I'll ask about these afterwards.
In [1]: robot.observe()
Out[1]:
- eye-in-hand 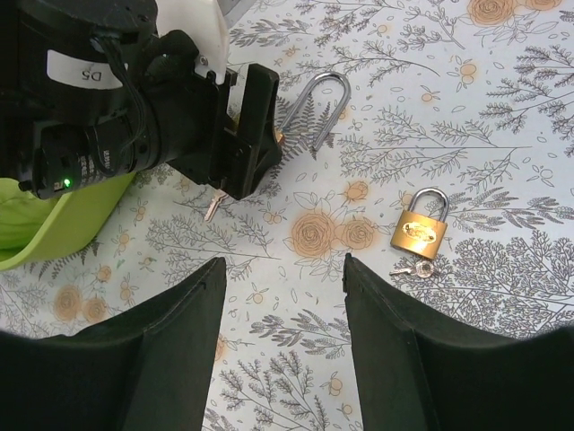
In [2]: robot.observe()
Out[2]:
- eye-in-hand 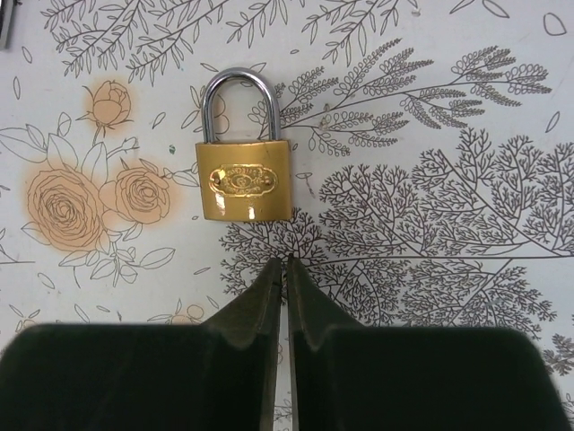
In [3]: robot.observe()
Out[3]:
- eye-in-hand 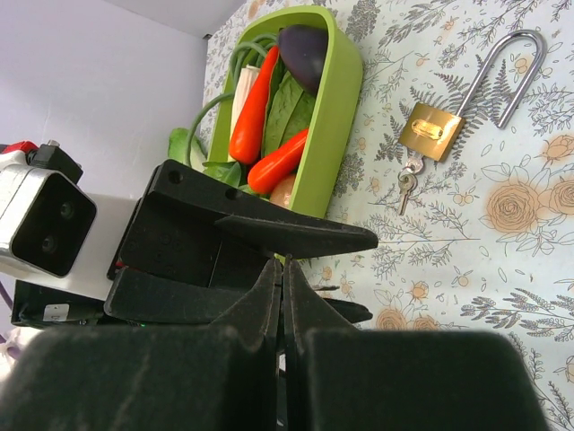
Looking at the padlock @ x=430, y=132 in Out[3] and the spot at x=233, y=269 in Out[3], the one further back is the padlock @ x=430, y=132 in Out[3].
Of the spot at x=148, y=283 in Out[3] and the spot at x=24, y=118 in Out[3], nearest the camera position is the spot at x=148, y=283 in Out[3].
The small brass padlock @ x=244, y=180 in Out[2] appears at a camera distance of 14 centimetres.
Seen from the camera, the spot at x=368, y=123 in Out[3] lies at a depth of 43 centimetres.
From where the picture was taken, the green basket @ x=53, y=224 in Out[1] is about 32 centimetres away.
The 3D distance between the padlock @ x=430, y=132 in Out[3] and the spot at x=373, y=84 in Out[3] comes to 12 centimetres.
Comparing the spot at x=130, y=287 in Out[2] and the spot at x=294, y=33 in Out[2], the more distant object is the spot at x=130, y=287 in Out[2].
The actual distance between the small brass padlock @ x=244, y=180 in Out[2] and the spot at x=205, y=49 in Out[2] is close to 5 centimetres.
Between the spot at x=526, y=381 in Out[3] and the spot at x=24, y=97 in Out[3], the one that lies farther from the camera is the spot at x=24, y=97 in Out[3].
